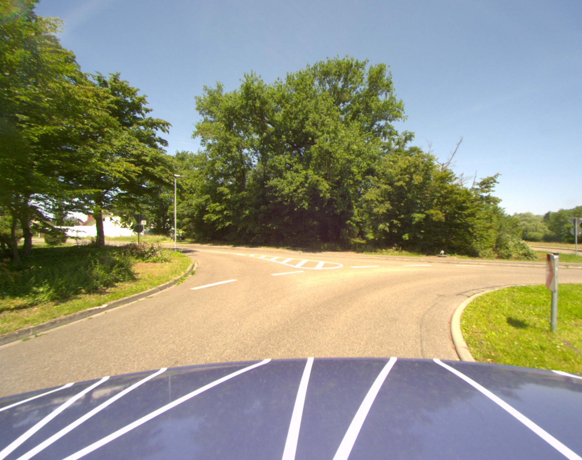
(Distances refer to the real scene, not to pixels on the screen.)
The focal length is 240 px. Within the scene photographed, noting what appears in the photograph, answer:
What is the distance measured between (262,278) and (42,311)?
5.64 m

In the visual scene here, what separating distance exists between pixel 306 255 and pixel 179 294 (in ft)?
42.8

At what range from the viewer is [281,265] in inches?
501

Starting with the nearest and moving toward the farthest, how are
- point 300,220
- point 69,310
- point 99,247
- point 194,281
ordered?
point 69,310, point 194,281, point 99,247, point 300,220

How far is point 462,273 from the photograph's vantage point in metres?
10.00

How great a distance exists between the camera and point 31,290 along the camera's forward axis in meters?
6.08

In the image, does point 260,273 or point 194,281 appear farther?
point 260,273

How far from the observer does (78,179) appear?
14581 mm

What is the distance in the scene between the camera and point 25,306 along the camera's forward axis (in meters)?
5.17

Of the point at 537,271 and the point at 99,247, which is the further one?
the point at 99,247

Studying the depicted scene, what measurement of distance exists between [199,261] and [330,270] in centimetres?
820

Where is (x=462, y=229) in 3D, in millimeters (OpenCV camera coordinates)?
(12282, -15, 16497)

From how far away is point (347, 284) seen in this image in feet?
25.8

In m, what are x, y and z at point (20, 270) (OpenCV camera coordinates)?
(-9.33, 1.43, 9.32)

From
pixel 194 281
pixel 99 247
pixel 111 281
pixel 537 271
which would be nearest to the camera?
pixel 111 281

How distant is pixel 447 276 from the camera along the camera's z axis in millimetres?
9290

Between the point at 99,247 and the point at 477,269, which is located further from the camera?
the point at 99,247

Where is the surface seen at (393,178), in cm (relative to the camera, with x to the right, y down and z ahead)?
(799, -396, 1838)

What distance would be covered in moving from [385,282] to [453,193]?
11.1m

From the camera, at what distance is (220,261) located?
14932mm

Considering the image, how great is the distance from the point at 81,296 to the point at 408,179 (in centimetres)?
1791

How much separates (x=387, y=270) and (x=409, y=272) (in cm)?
111

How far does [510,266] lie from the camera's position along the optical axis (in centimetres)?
1232
